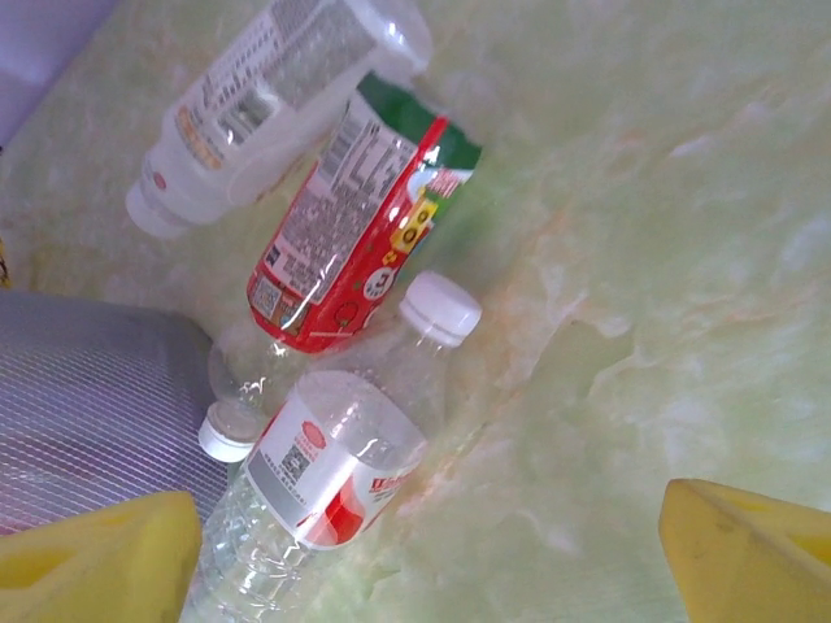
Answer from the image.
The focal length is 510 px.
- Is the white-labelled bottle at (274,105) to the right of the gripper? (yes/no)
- No
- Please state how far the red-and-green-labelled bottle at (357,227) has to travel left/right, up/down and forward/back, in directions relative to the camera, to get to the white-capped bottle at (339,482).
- Left: 7 millimetres / down: 104 millimetres / back: 7 millimetres
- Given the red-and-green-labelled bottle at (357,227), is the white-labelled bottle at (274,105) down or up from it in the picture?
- Up
